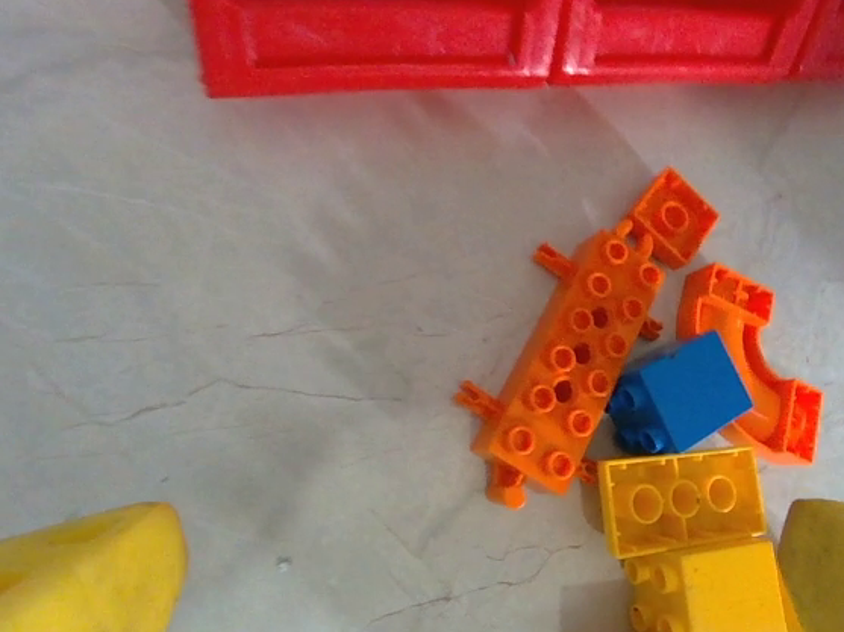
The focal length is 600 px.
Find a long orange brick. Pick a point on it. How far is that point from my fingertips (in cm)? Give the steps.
Where the fingertips would meet: pixel (481, 534), depth: about 9.3 cm
Long orange brick: pixel (575, 373), depth: about 21.1 cm
Forward = object depth - fingertip depth = 21.1 - 9.3 = 11.8 cm
Right of the fingertips: about 3.4 cm
Down from the fingertips: about -1.3 cm
Straight-line distance = sqrt(forward^2 + right^2 + down^2) = sqrt(11.8^2 + 3.4^2 + (-1.3)^2) = 12.3 cm
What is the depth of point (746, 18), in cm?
24.1
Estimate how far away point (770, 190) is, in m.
0.287
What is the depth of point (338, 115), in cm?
22.3
